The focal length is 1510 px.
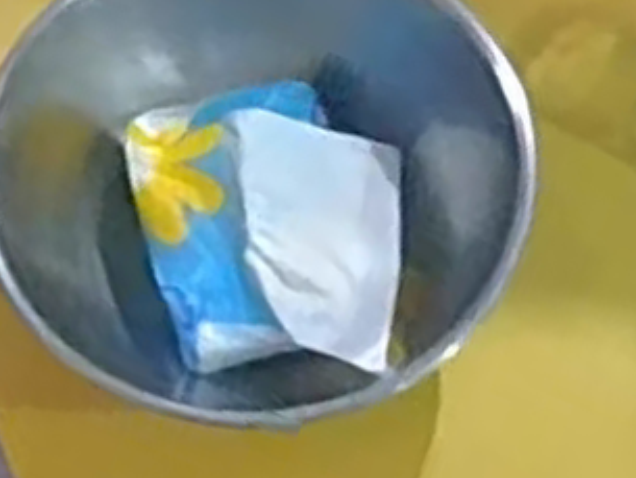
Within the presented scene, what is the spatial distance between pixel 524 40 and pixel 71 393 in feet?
0.937

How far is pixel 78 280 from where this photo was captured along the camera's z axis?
2.307 feet

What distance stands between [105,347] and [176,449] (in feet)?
0.191

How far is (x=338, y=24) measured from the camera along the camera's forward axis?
74.5 cm

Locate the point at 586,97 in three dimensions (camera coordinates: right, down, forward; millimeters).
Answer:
(135, -72, 771)

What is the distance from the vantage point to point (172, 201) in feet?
2.234

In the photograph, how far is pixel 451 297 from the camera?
2.169 feet

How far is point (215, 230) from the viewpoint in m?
0.673

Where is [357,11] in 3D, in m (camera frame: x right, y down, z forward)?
(0.019, -0.112, 0.741)

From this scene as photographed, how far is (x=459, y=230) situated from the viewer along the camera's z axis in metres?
0.681

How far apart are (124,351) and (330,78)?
0.566 ft

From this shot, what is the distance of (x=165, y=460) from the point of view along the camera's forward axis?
2.267 feet

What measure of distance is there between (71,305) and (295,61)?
0.167 meters

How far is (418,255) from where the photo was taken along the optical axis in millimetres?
692

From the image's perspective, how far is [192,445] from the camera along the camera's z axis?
2.275ft

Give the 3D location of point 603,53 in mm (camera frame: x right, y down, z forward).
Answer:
(141, -92, 761)

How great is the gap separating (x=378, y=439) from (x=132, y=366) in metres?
0.120

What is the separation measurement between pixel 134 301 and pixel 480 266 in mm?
169
